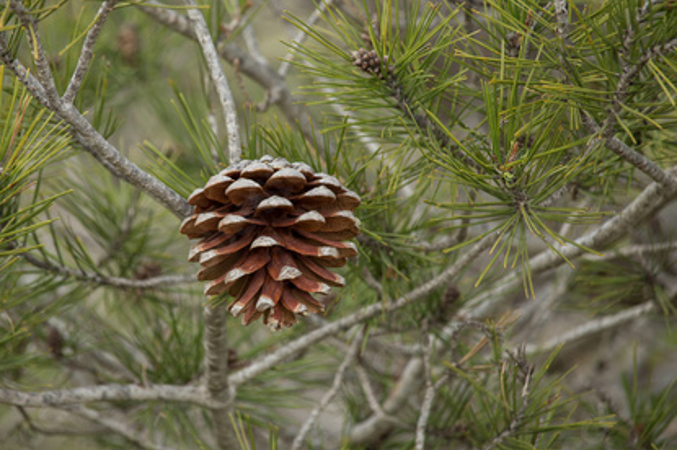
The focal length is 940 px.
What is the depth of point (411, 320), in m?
0.54
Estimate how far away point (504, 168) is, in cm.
37.5
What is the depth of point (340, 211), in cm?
37.7
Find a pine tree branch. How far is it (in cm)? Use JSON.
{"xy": [361, 315], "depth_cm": 49.4}
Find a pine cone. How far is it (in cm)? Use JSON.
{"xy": [271, 237], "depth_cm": 37.7}
